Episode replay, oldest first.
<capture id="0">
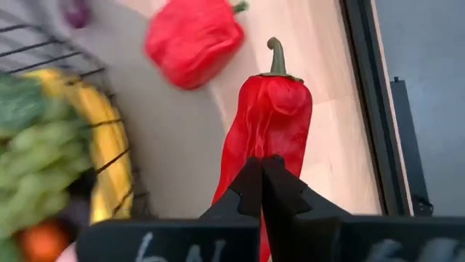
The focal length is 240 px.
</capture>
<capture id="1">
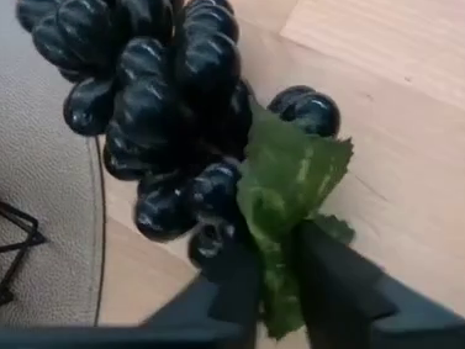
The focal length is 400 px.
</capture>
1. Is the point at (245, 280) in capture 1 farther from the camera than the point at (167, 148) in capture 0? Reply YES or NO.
NO.
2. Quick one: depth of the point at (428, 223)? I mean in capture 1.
135 mm.
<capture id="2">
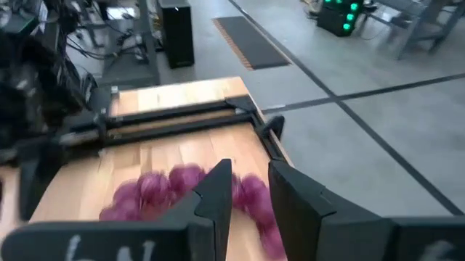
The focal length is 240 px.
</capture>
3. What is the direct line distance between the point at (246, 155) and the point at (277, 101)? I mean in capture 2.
1336 mm.
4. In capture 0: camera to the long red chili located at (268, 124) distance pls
113 mm.
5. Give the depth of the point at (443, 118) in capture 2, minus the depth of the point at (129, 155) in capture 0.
1462 mm.
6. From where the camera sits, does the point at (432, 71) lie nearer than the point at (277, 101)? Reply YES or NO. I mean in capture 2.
NO.
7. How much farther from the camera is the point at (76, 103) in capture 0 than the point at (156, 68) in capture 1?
94 mm.
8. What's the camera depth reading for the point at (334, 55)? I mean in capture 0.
241 mm.
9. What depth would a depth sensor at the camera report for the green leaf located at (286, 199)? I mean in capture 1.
93 mm.
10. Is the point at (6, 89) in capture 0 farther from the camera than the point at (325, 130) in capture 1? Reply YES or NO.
YES.
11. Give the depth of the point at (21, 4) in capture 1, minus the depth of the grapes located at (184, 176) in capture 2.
-203 mm.
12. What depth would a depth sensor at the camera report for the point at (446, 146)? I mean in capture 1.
137 mm.
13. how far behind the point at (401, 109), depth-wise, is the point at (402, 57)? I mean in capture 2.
625 mm.
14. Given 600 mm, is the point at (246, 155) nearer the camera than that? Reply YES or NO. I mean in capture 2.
YES.
